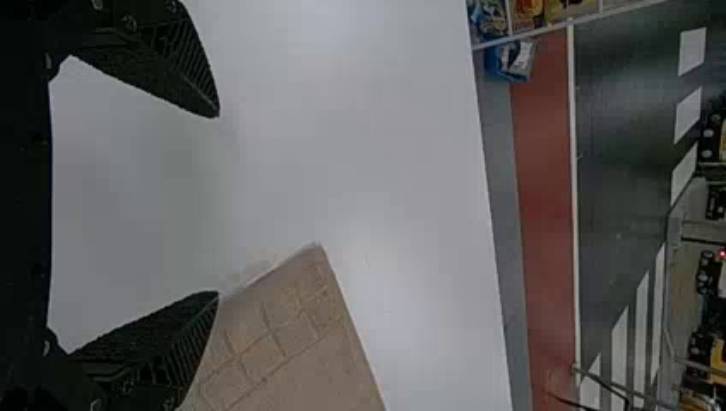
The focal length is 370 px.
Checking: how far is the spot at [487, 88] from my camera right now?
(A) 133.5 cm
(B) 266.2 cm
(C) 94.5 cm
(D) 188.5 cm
(D)

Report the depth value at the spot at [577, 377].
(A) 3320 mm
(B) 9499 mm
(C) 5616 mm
(A)

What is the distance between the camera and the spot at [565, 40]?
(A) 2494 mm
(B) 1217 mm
(A)

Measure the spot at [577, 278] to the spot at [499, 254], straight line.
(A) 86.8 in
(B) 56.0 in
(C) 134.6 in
(B)

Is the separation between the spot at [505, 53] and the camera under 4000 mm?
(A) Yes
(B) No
(A)

